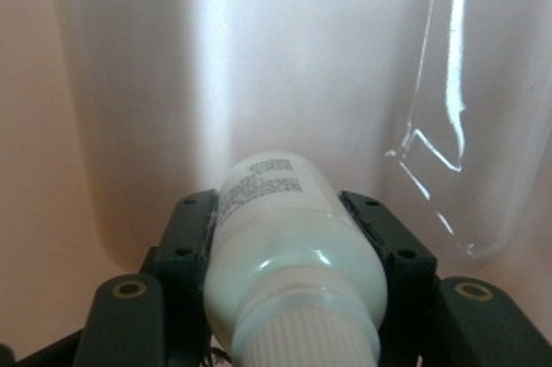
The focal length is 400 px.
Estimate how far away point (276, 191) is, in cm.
7.9
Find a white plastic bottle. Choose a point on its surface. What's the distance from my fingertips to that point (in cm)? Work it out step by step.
Where the fingertips would meet: pixel (268, 230), depth: about 11.2 cm
White plastic bottle: pixel (295, 286), depth: about 6.3 cm
Forward = object depth - fingertip depth = 6.3 - 11.2 = -4.9 cm
Right of the fingertips: about 0.0 cm
Down from the fingertips: about 0.6 cm
Distance = sqrt(forward^2 + right^2 + down^2) = sqrt((-4.9)^2 + 0.0^2 + 0.6^2) = 4.9 cm
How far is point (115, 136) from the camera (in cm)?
12.8
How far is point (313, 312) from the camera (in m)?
0.061
